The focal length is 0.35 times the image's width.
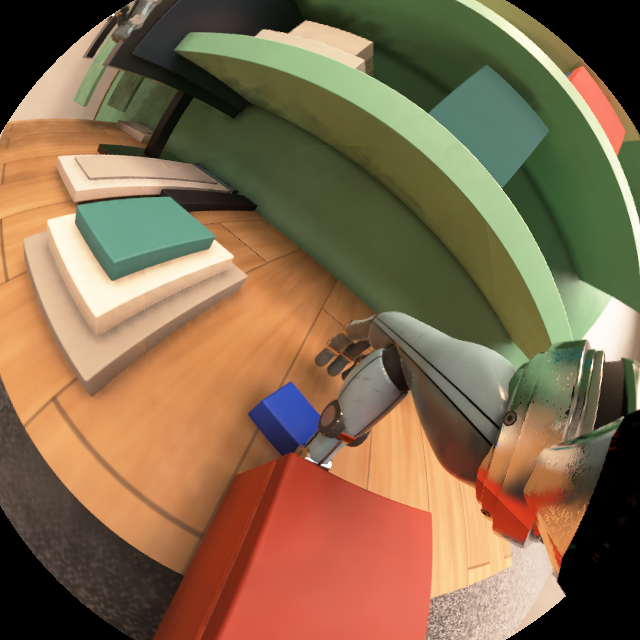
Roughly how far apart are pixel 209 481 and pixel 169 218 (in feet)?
0.73

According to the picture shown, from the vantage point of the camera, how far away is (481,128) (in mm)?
172

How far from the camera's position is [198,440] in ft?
0.41

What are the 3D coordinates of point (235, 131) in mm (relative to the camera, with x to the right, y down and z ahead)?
(-248, -553, 455)

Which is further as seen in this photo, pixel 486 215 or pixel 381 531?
pixel 486 215

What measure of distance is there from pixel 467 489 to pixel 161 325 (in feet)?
1.80

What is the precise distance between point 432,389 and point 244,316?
226mm

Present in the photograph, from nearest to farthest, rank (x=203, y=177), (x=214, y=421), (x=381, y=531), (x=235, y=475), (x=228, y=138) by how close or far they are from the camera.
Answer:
(x=381, y=531)
(x=235, y=475)
(x=214, y=421)
(x=203, y=177)
(x=228, y=138)

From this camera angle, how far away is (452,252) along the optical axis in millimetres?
485

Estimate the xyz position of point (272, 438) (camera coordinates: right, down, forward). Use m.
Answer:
(-0.038, 0.095, 0.158)

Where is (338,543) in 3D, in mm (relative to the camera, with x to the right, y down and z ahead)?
(8, 100, 63)

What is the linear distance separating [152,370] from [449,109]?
457 mm

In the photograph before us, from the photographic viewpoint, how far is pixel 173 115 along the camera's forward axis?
0.28 m

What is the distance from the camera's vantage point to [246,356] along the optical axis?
0.697ft

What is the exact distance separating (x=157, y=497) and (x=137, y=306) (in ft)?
0.42

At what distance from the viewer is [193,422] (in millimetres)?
132

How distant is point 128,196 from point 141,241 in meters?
0.25

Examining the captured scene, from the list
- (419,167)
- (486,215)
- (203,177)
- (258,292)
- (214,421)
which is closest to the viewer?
(214,421)

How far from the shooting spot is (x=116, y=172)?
0.623 ft

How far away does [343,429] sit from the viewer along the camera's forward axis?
108 millimetres

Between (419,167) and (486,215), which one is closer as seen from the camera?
(486,215)

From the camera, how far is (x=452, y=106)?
169 millimetres

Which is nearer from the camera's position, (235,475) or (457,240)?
(235,475)
